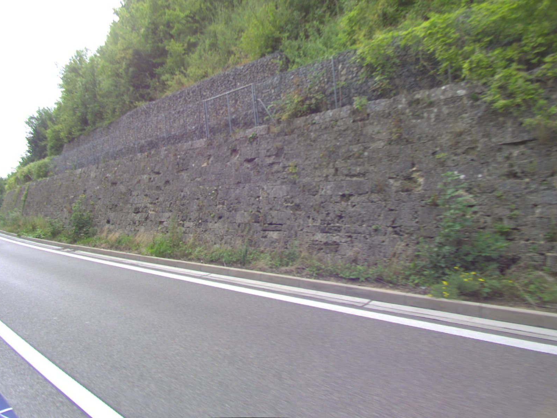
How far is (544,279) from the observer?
17.8ft

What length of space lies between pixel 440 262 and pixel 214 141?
758 cm

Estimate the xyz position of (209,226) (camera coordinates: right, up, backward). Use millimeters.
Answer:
(-2086, -510, -10291)

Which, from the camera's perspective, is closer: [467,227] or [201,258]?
[467,227]

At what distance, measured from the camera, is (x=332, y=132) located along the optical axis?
844cm

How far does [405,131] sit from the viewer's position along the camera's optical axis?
289 inches

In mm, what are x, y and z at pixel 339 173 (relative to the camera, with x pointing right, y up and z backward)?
(1390, 796, -8066)

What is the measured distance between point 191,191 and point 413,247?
23.6 feet

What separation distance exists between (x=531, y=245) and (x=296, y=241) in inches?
168

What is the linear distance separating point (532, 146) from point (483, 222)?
142 centimetres

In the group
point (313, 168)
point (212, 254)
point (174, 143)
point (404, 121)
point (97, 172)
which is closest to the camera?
point (404, 121)

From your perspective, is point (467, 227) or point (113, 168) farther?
point (113, 168)

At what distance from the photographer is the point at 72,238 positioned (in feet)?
50.4

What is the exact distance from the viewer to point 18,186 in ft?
117

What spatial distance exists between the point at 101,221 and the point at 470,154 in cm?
1433

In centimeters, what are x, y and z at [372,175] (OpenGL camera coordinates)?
(198, 69, -752)

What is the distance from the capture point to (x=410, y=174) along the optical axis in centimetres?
708

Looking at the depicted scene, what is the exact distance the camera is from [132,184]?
1392cm

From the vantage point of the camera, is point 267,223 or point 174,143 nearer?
point 267,223

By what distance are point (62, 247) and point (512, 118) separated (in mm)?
16349

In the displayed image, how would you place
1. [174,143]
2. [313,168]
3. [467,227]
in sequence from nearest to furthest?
[467,227]
[313,168]
[174,143]

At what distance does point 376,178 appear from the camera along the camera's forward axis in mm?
7426

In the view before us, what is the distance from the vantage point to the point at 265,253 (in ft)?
28.7
